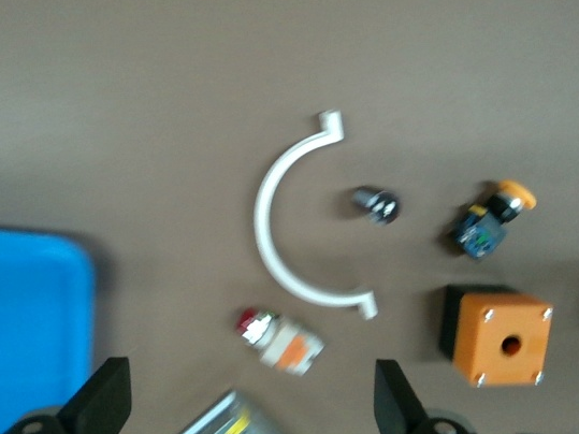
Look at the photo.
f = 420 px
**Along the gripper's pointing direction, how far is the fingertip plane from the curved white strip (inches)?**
8.7 inches

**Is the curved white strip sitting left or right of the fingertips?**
right

